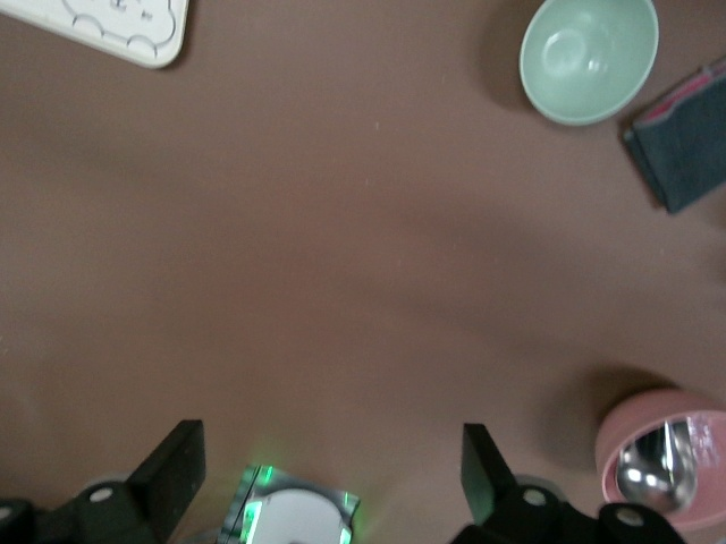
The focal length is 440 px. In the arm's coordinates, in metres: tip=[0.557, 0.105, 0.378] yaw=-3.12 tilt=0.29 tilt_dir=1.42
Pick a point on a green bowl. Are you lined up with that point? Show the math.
Green bowl: at (587, 57)
Going straight down, the gripper lands at: (369, 199)
Gap right in the image ≈ 0.217 m
Gap up in the image ≈ 0.148 m
Image right, in the arm's axes = (cos(yaw), sin(yaw)) = (cos(-3.12), sin(-3.12)) = (-1.000, -0.022)
Image up, in the arm's axes = (-sin(yaw), cos(yaw)) = (0.022, -1.000)
Move = gap right · image right + gap up · image up = 0.217 · (-1.000, -0.022) + 0.148 · (0.022, -1.000) = (-0.214, -0.153) m
Goal = tip + move = (0.557, 0.105) + (-0.214, -0.153) = (0.343, -0.048) m
Distance to move = √((-0.214)² + (-0.153)²) = 0.263 m
Lined up (within 0.02 m)? 0.263 ≥ 0.02, so no
